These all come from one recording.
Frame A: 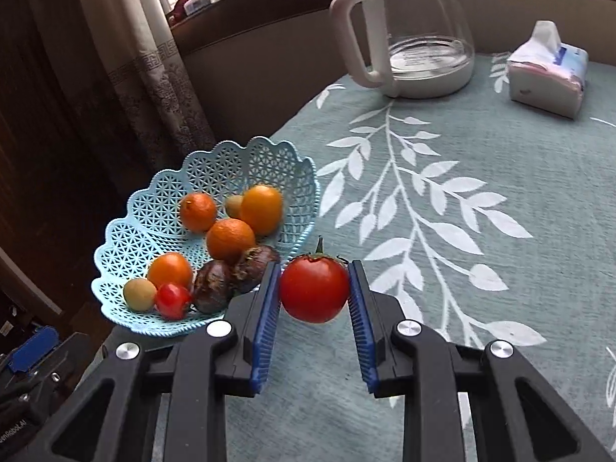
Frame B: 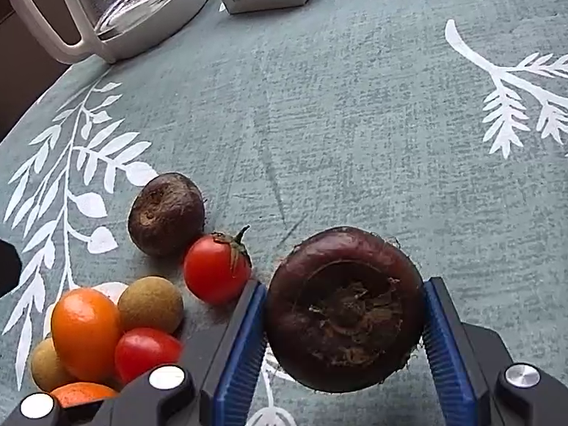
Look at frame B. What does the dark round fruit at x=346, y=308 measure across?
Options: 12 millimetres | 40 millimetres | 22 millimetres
40 millimetres
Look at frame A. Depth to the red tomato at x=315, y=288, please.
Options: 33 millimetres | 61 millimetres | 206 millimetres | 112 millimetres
112 millimetres
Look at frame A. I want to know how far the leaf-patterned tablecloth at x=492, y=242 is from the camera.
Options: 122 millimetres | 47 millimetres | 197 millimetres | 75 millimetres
197 millimetres
